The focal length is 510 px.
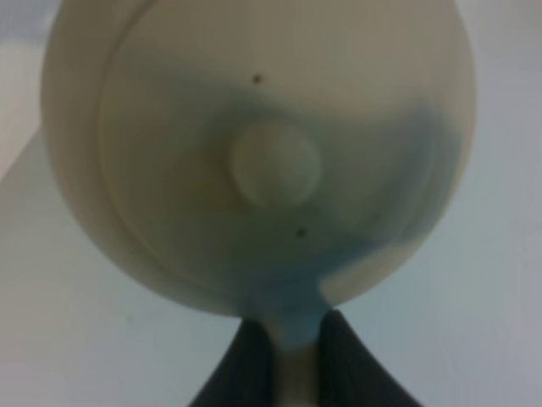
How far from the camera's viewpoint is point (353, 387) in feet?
0.28

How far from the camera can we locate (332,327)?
0.344 ft

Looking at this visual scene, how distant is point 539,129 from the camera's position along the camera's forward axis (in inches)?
8.75

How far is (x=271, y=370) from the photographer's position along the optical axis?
10.4 centimetres

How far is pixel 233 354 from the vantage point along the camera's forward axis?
0.10 meters

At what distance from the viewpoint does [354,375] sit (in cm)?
8.7

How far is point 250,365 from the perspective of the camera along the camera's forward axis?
0.09 m
